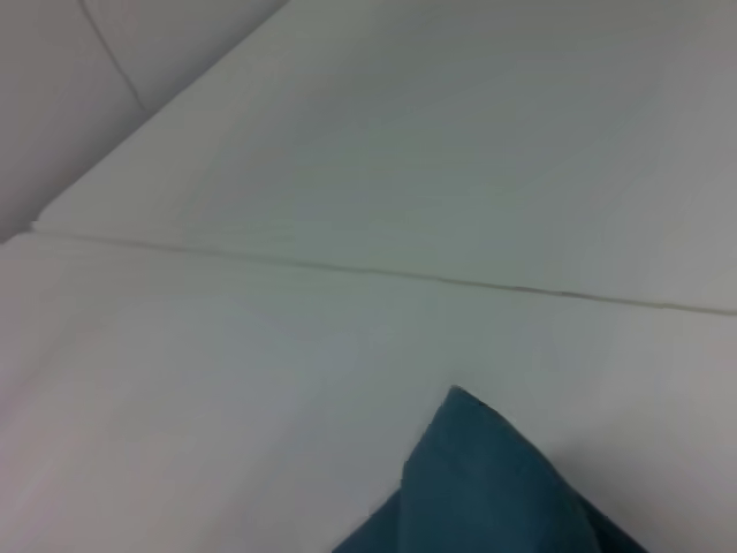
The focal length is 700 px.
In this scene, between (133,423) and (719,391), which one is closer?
(719,391)

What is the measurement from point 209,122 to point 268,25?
24.5 centimetres

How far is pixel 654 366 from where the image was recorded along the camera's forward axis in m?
0.317

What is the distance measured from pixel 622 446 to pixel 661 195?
17.0 cm

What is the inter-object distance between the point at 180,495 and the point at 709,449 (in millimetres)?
250

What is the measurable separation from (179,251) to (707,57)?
16.31 inches

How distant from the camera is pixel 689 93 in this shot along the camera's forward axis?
464 mm

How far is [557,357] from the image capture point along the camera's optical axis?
0.340m

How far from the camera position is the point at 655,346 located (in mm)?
325

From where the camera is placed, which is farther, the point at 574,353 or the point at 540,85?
the point at 540,85

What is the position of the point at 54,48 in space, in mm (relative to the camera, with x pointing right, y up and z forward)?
(-337, 243, 742)

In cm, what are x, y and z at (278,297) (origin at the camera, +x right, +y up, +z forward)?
(-6.4, -1.2, 46.1)

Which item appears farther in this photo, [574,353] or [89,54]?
[89,54]

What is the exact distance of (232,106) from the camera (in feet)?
2.465

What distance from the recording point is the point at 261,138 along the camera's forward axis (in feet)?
2.166

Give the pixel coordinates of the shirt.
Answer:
[495, 490]

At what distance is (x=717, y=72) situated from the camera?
0.470 metres

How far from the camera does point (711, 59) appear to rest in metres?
0.484
